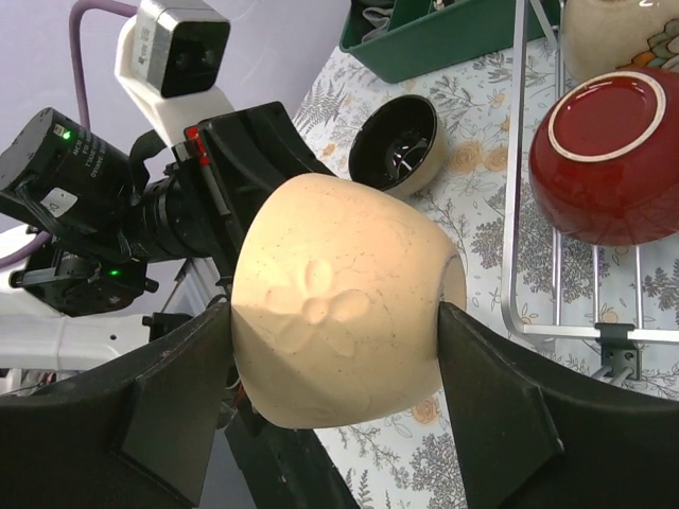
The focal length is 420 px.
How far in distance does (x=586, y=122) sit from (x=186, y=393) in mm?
262

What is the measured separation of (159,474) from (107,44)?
2.193 ft

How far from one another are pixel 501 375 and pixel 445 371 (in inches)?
1.94

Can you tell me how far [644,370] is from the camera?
10.91 inches

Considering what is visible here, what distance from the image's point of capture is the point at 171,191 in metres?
0.252

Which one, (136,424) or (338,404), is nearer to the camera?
(136,424)

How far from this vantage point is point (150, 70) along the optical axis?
20.4 centimetres

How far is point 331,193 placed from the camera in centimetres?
15.9

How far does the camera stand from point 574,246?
13.18 inches

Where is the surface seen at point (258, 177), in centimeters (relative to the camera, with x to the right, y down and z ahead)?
(-4.1, -4.1, 20.9)

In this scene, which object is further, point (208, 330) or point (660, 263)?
point (660, 263)

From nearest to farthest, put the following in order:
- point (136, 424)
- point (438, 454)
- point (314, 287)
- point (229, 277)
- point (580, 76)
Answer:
point (136, 424)
point (314, 287)
point (229, 277)
point (580, 76)
point (438, 454)

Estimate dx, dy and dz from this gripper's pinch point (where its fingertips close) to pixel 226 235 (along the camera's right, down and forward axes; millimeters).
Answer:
(-62, -32, 83)

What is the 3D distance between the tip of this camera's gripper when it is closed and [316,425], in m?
0.043

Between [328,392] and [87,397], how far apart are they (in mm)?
86

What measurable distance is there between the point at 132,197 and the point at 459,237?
0.958ft

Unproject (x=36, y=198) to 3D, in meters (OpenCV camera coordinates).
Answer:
(-0.164, -0.033, 0.223)

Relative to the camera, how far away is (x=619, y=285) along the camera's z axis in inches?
11.97

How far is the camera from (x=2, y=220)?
595mm

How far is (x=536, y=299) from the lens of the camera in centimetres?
34.1

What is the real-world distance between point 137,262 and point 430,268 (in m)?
0.241

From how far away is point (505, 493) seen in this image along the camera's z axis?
0.087 m

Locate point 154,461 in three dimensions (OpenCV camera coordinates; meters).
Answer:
(-0.038, 0.041, 0.084)

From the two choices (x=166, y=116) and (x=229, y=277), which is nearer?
(x=166, y=116)

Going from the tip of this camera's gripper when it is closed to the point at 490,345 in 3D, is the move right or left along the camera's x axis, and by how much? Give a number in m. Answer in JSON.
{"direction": "right", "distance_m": 0.038}

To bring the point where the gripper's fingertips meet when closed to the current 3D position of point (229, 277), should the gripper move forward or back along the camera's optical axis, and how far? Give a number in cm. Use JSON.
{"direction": "forward", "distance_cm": 8.6}

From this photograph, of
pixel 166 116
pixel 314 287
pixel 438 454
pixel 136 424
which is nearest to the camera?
pixel 136 424
